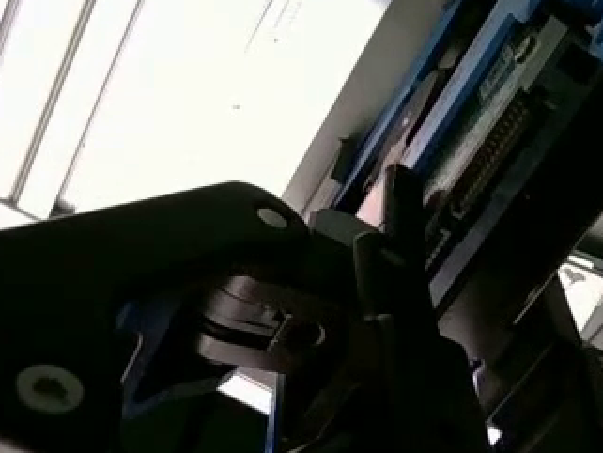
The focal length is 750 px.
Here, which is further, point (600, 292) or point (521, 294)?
point (600, 292)

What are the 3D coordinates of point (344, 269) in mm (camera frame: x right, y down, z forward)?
(7, 7, 120)

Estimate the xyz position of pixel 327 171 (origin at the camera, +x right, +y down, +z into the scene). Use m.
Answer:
(0.010, -0.019, 0.276)

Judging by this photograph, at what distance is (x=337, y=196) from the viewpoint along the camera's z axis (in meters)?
0.26

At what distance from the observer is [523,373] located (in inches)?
4.82

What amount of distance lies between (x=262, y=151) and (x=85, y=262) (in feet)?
0.66

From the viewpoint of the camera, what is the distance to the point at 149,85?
287mm

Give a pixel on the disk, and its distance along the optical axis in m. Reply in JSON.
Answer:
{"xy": [545, 113], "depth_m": 0.118}

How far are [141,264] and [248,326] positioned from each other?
27 mm

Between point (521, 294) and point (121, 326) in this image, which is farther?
point (521, 294)

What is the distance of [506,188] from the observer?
12.1cm

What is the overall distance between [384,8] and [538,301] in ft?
0.53

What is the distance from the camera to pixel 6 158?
308mm

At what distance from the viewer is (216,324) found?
11.5cm

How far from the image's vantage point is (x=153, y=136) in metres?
0.29

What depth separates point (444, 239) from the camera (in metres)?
0.13

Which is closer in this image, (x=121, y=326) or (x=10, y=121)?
(x=121, y=326)

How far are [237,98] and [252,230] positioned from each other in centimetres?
18.1
